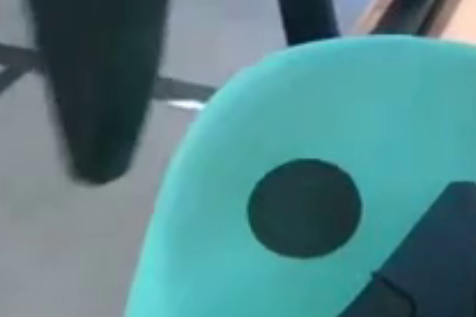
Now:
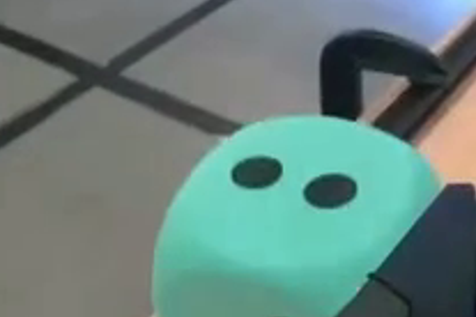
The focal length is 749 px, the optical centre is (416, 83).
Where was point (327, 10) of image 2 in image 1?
out of view
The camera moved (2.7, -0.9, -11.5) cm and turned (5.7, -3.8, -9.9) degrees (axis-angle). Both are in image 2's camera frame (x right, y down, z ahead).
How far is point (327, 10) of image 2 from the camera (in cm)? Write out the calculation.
Match in image 1: out of view, so can't triangulate
Estimated depth ≈ 241.6 cm
